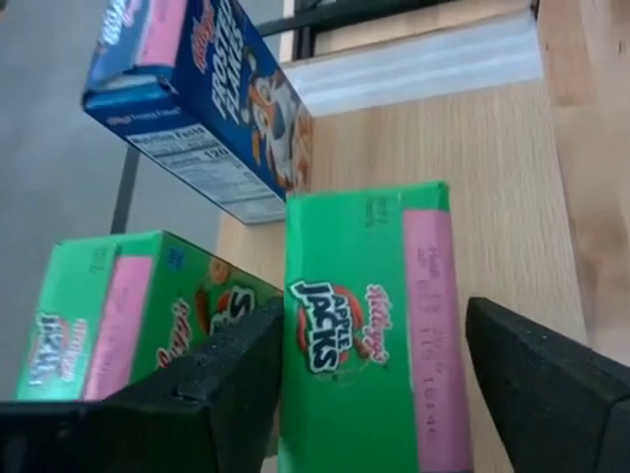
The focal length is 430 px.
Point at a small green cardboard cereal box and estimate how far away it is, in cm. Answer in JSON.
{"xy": [372, 396], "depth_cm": 9.0}
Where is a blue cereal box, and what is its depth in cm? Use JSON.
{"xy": [192, 93], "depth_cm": 15.2}
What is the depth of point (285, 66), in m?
0.292
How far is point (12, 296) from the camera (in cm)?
171.2
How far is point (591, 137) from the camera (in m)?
0.359
